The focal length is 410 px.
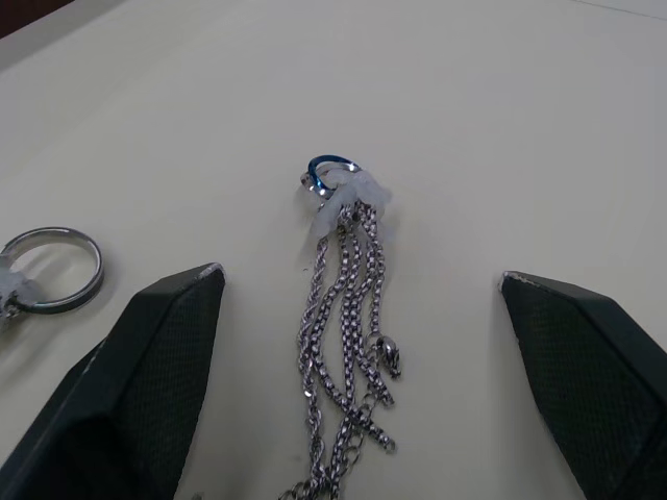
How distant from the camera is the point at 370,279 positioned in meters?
0.10

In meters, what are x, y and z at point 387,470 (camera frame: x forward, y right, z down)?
(0.077, 0.011, 0.042)

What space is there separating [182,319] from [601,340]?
74mm

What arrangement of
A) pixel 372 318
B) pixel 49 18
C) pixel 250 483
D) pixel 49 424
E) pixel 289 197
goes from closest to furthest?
pixel 49 424
pixel 250 483
pixel 372 318
pixel 289 197
pixel 49 18

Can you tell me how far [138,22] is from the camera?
0.18 m

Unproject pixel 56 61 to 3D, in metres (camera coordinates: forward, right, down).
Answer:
(0.156, -0.107, -0.074)

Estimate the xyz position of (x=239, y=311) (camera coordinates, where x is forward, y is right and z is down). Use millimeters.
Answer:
(96, -22, 14)

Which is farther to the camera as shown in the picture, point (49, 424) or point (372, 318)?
point (372, 318)

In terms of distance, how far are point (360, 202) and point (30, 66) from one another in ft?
0.47

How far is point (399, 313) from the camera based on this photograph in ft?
0.32

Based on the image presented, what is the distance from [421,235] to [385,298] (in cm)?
2.3

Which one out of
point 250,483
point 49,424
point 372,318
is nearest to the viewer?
point 49,424

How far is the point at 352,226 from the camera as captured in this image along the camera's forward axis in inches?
4.22

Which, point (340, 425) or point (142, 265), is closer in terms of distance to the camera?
point (340, 425)

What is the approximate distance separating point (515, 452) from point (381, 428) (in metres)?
0.03

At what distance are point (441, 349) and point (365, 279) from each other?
24mm

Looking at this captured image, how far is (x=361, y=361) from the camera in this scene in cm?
8.9

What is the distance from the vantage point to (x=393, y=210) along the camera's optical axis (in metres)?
0.12

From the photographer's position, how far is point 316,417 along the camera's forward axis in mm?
83

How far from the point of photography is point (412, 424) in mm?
83

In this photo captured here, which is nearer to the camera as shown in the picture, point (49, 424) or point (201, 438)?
point (49, 424)

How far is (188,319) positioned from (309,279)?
3.3 cm

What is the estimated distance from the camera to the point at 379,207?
111mm
